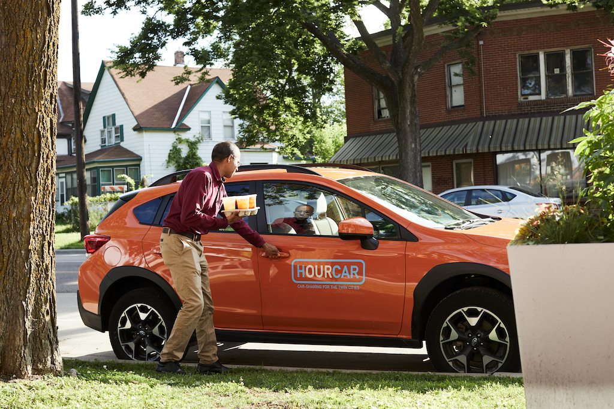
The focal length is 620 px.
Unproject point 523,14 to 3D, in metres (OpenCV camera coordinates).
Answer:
(7.45, -6.53, 21.17)

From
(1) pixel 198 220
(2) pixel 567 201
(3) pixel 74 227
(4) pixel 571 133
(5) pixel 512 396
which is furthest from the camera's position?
(3) pixel 74 227

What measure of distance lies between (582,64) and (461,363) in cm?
1890

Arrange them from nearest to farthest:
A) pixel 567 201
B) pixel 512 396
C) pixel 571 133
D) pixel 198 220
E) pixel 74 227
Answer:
1. pixel 567 201
2. pixel 512 396
3. pixel 198 220
4. pixel 571 133
5. pixel 74 227

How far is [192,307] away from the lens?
513 cm

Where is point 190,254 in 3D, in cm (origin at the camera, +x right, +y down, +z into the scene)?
(-98, 42, 516)

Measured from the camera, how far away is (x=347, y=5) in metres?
14.3

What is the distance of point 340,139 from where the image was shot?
49250 millimetres

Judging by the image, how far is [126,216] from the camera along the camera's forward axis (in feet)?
20.6

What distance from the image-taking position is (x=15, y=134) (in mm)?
4738

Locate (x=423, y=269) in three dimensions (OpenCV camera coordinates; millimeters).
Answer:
(947, 526, 5004)

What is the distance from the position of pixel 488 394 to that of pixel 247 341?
230cm

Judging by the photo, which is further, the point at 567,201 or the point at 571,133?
the point at 571,133

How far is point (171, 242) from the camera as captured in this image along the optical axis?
5172 mm

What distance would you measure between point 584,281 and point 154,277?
13.1 feet

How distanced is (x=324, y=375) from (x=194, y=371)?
3.87 ft

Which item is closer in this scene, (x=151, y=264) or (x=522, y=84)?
(x=151, y=264)

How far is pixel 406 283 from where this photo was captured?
5.05 metres

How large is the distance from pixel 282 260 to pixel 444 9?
40.5ft

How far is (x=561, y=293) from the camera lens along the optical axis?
3006 mm

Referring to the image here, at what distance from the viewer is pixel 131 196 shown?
21.1 feet

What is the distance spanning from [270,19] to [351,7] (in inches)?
77.4

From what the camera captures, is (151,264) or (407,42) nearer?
(151,264)
